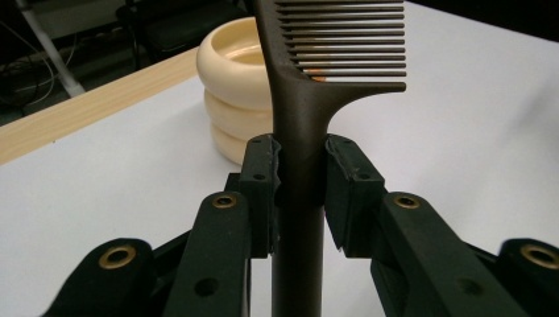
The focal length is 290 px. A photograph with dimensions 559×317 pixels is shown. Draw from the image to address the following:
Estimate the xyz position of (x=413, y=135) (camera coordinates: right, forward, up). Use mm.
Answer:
(135, 289, 24)

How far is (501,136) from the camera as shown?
0.291 m

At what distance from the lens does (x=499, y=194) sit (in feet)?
0.791

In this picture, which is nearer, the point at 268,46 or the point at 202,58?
the point at 268,46

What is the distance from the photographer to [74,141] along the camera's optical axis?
278mm

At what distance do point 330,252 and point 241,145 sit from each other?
0.349ft

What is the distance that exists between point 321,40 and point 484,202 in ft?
0.726

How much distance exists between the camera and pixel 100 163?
0.259 meters

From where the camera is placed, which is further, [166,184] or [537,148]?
[537,148]

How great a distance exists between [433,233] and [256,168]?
1.86 inches

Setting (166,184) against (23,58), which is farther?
(23,58)

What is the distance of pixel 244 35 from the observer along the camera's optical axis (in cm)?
24.7

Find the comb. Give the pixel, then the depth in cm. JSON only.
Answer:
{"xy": [299, 132], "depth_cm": 9.7}

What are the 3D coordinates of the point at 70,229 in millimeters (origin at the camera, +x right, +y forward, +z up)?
(-157, 213, -53)

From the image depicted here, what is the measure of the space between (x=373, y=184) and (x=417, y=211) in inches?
0.50

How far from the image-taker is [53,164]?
25.8 centimetres

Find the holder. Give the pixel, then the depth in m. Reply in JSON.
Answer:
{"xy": [240, 86], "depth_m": 0.191}

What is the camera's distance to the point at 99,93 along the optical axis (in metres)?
0.369

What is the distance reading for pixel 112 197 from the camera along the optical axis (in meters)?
0.233
